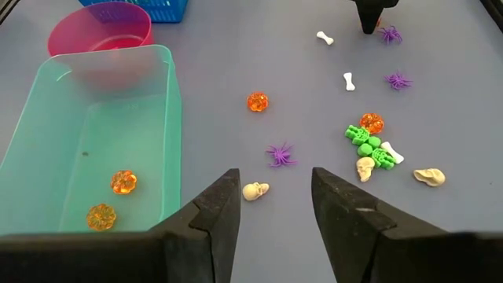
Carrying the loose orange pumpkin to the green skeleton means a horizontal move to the right in the frame.
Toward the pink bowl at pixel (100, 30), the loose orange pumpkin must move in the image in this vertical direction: up.
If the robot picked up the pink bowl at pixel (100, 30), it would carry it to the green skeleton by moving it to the right in the frame.
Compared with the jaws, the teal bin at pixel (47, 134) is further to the left in the image.
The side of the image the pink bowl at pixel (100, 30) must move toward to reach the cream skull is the right.
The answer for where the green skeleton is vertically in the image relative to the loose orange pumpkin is down.
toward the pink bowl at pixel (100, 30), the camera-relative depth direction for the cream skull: farther
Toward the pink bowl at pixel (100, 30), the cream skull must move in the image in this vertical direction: up.
